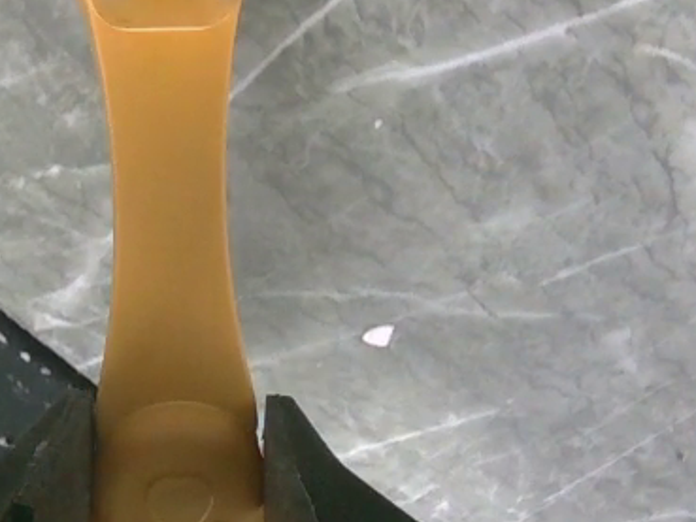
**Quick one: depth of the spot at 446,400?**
27.4 centimetres

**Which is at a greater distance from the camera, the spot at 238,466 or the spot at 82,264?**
the spot at 82,264

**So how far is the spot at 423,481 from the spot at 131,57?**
21.2 centimetres

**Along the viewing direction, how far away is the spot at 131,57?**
12.1 centimetres

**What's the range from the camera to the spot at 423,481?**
29.4 centimetres

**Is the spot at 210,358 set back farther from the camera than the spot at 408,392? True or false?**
false

